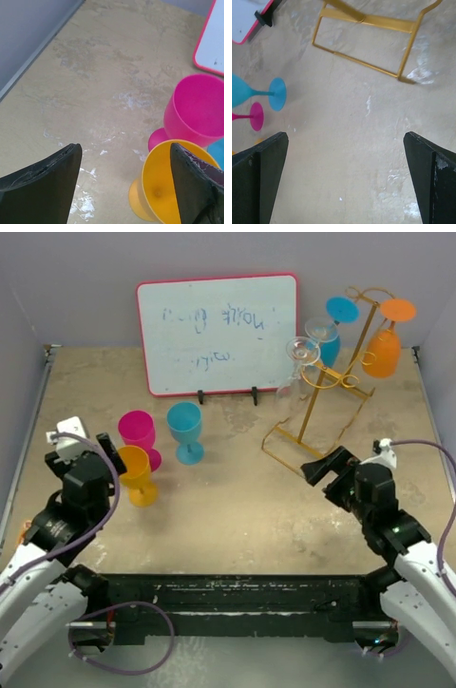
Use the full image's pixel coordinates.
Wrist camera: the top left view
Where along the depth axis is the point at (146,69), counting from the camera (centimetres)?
about 45 centimetres
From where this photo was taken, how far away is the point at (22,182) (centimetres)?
about 8 centimetres
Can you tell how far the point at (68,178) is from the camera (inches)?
about 5 inches
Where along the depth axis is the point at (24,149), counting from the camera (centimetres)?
about 36 centimetres
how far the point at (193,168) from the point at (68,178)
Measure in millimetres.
about 71 millimetres
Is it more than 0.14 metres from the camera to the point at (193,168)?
no
